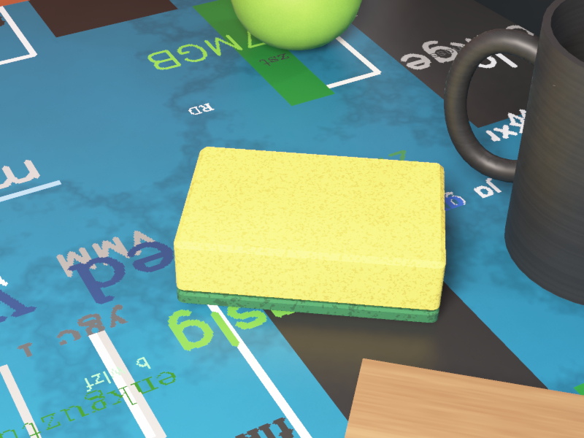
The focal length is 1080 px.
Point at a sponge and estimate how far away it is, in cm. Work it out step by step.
Pixel: (313, 234)
Edge pixels: (179, 224), (444, 243)
Span in the image = sqrt((444 - 179)^2 + (243 - 224)^2) = 266 px
Real span ≈ 10.4 cm
Depth = focal length * real span / span in the image = 1080 * 10.4 / 266 = 42.2 cm
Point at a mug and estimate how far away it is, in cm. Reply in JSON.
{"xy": [544, 149], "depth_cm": 41.7}
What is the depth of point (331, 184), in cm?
44.8
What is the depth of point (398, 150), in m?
0.523
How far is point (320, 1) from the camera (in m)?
0.554
